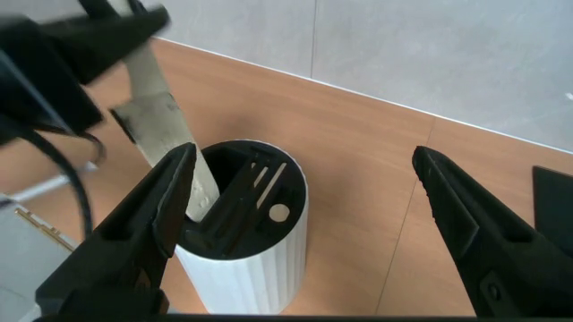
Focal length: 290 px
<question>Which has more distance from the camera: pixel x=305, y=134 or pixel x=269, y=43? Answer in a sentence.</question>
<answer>Pixel x=269, y=43 is the farther one.</answer>
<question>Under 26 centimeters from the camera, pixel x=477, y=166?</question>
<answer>no</answer>
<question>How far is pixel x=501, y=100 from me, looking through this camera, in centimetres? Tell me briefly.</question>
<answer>Roughly 56.6 centimeters.</answer>
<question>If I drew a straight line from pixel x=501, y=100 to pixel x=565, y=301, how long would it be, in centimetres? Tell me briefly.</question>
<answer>About 64.3 centimeters, straight-line.</answer>
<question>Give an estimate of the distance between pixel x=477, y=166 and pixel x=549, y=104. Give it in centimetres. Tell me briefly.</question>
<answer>About 16.9 centimeters apart.</answer>
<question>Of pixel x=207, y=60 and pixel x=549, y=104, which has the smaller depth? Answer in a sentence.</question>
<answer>The nearer one is pixel x=549, y=104.</answer>
